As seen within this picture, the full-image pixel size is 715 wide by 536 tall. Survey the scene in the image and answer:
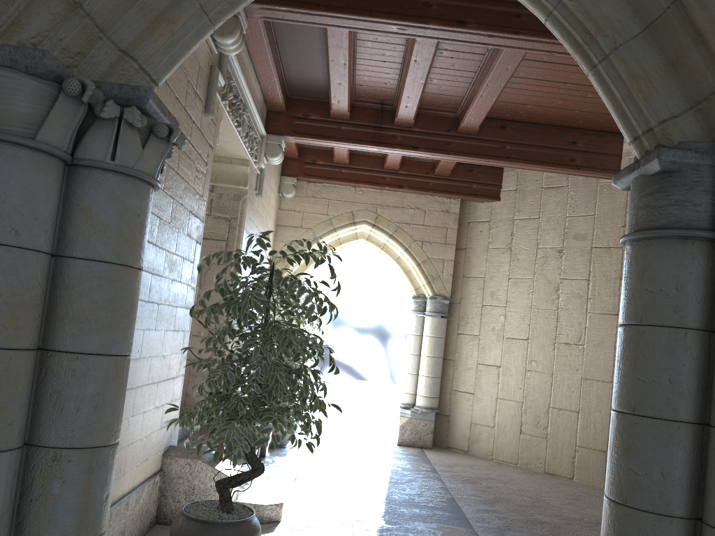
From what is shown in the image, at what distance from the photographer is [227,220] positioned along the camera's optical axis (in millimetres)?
5189

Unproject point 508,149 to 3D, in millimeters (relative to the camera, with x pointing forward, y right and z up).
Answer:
(5716, 1397, 1360)

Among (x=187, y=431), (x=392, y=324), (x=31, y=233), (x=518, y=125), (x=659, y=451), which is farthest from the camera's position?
(x=392, y=324)

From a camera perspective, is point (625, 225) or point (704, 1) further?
point (625, 225)

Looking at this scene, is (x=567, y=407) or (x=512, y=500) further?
(x=567, y=407)

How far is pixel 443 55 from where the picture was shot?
181 inches

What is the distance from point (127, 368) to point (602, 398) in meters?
5.44

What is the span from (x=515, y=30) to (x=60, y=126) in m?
2.74

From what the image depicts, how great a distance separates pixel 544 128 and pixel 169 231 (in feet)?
12.8

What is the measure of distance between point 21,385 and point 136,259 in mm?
409

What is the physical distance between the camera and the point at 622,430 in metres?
1.61

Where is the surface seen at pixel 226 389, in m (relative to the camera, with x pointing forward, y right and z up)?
(2.96, -0.63, -0.44)

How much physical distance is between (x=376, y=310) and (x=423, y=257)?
2.00 metres

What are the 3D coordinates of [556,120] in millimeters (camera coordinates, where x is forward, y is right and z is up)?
(5605, 1806, 1599)

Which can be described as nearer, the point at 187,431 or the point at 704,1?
the point at 704,1

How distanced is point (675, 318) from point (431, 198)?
588 cm

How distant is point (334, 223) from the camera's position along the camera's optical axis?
23.8 feet

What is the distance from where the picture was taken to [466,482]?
553cm

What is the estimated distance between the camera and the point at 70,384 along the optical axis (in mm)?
1510

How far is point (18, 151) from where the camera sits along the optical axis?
1.40 meters

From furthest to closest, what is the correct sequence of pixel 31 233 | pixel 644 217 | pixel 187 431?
1. pixel 187 431
2. pixel 644 217
3. pixel 31 233

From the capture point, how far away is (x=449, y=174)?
7.09 m

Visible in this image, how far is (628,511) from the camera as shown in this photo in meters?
1.57
